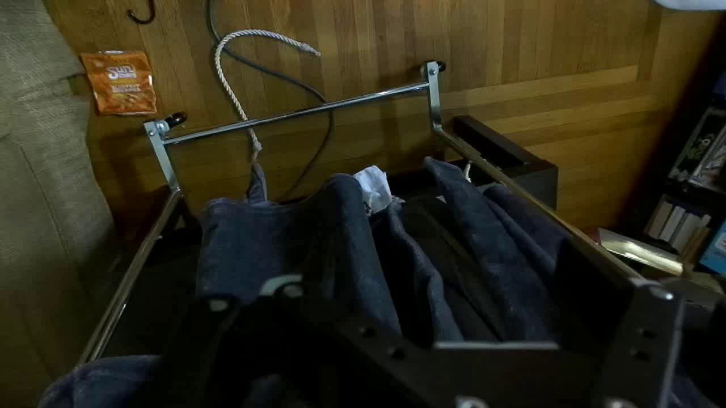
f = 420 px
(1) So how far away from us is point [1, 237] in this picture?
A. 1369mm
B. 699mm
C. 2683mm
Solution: B
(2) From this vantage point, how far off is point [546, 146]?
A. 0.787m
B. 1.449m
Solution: B
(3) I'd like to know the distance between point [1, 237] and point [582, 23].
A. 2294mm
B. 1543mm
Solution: B
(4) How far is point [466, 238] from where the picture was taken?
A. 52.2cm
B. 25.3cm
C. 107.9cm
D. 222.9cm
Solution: A
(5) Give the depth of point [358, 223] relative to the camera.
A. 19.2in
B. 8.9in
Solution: A
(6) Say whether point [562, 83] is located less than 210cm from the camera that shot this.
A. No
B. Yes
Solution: B
